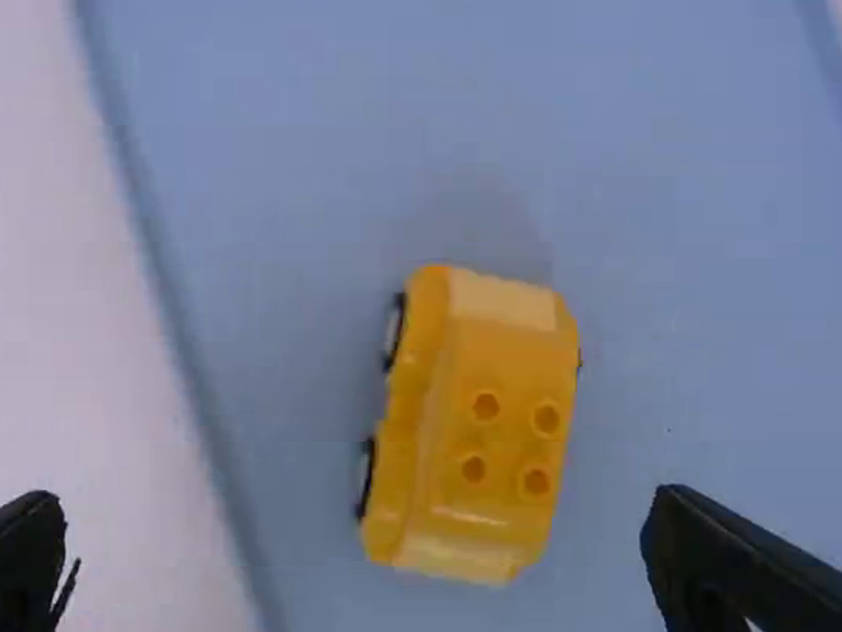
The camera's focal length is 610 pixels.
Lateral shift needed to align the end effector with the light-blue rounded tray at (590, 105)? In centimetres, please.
Measured sideways from the fingers, the position of the light-blue rounded tray at (590, 105) is 8.7 centimetres right.

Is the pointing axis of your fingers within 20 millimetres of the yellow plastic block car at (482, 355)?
no

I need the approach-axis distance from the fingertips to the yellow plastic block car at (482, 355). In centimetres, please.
The along-axis distance from the fingertips to the yellow plastic block car at (482, 355) works out to 7.5 centimetres.

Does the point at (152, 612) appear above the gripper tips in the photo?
No.

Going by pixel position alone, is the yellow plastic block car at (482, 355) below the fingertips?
No.

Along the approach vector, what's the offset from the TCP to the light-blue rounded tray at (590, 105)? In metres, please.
Moving straight along its axis, the tool tip reaches the level of the light-blue rounded tray at (590, 105) after 0.167 metres.

